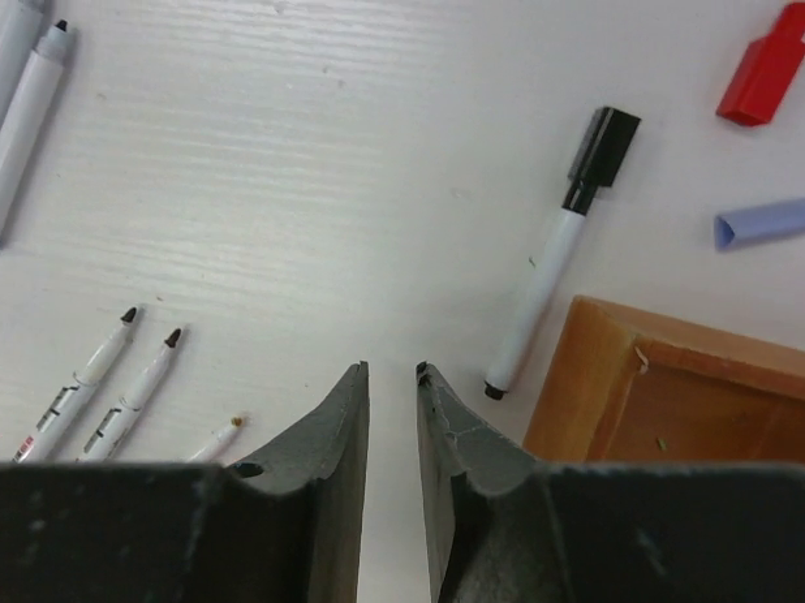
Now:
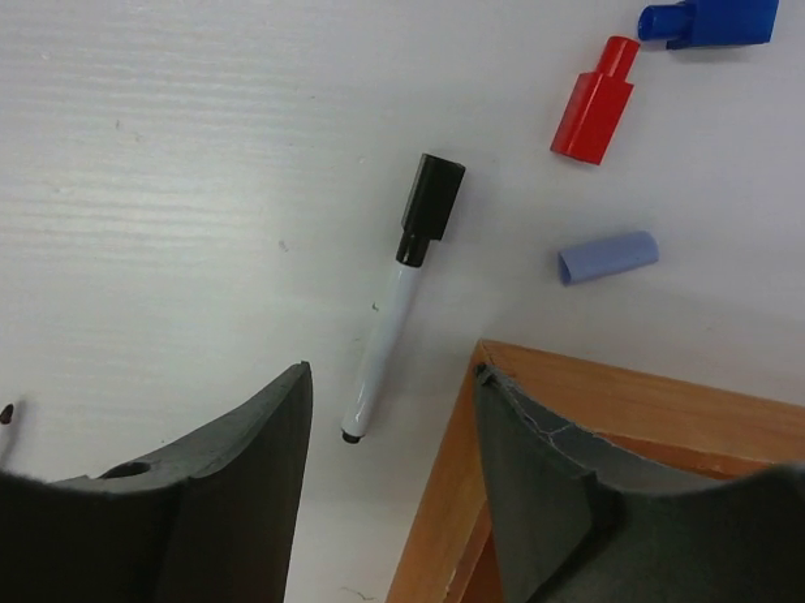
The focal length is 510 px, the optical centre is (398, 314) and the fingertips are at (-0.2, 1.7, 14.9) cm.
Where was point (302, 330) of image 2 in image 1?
[458, 281]
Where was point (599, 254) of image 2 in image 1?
[764, 216]
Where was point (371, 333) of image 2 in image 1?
[525, 286]
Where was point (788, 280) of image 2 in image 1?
out of view
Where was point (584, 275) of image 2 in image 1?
[747, 235]
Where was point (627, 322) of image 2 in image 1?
[783, 295]
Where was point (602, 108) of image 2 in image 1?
[775, 69]
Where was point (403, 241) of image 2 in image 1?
[570, 190]
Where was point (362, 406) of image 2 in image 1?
[509, 362]
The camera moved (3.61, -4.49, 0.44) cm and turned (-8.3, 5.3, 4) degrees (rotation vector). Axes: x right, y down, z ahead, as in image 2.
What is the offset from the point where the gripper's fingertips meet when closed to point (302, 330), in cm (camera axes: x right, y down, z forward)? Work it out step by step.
Match in image 1: (458, 281)
Lens distortion: small
Corrected for the turn = (458, 281) rotated by (8.3, -5.3, -4) degrees = (406, 203)
Parallax in y = 203 - 330 = -127 px
Pixels from centre = 203 - 314 = -111 px
Depth = (focal length × move down - pixels from centre × move ahead) / parallax = (510 × (-4.49) - (-111) × 0.44) / (-127) = (-2289.9 - (-48.84)) / (-127) = -2241.06 / (-127) = 17.6 cm
Right of the camera = (x - centre x) × depth / focal length = (302 - 398) × 17.6 / 510 = -3.3 cm
Down from the camera = (y - centre y) × depth / focal length = (330 - 314) × 17.6 / 510 = 0.6 cm
From the fingertips = (right, down, depth) - fingertips = (-3.3, 0.6, 17.6) - (-0.2, 1.7, 14.9) = (-3.1, -1.1, 2.7) cm
Would closing now pinch that exact spot? no
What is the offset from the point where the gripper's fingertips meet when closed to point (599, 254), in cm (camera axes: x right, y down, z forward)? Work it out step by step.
Match in image 1: (764, 216)
Lens distortion: small
Corrected for the turn = (764, 216) rotated by (8.3, -5.3, -4) degrees = (700, 121)
Parallax in y = 121 - 254 = -133 px
Pixels from centre = 121 - 314 = -193 px
Depth = (focal length × move down - pixels from centre × move ahead) / parallax = (510 × (-4.49) - (-193) × 0.44) / (-133) = (-2289.9 - (-84.92)) / (-133) = -2204.98 / (-133) = 16.6 cm
Right of the camera = (x - centre x) × depth / focal length = (599 - 398) × 16.6 / 510 = 6.5 cm
Down from the camera = (y - centre y) × depth / focal length = (254 - 314) × 16.6 / 510 = -2.0 cm
From the fingertips = (right, down, depth) - fingertips = (6.5, -2.0, 16.6) - (-0.2, 1.7, 14.9) = (6.7, -3.7, 1.7) cm
Would closing now pinch that exact spot? no
